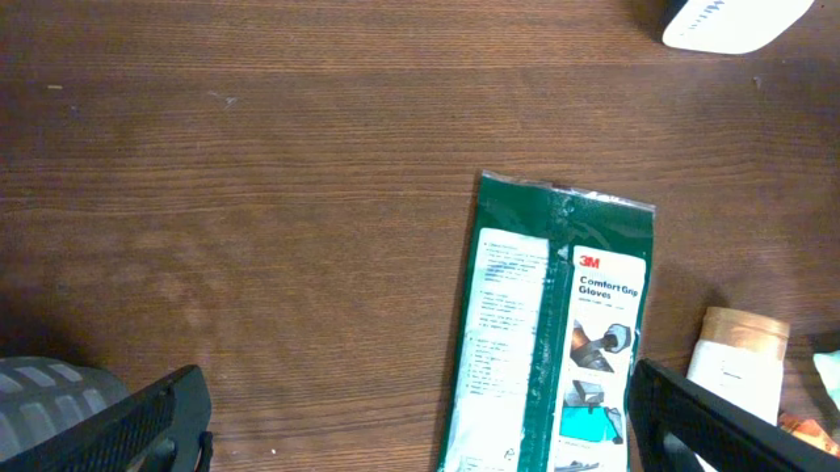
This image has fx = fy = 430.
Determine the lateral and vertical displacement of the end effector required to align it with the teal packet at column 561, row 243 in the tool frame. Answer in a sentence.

The in-plane displacement from the gripper axis to the teal packet at column 561, row 243 amounts to 10.4 centimeters to the right and 7.2 centimeters down.

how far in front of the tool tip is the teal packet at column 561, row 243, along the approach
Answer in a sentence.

The remaining forward travel before the fingers are even with the teal packet at column 561, row 243 is 21.3 centimeters.

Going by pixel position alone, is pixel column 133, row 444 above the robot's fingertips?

No.

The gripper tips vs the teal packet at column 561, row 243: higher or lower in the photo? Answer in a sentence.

The gripper tips are lower in the photo.

